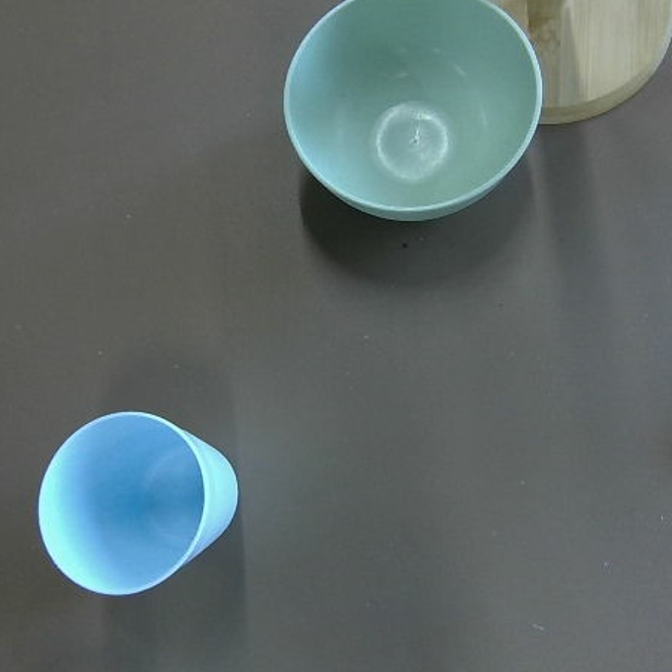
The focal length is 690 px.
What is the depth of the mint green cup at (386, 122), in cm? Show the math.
Actual size ≈ 13.2 cm
Edges: (325, 184), (501, 9)
Size in pixels = √((501 − 325)² + (184 − 9)²) = 248 px
Depth = focal length × actual size / size in pixels = 690 × 13.2 / 248 = 36.7 cm
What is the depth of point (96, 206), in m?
0.42
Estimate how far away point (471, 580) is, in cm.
35.6
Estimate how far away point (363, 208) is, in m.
0.35
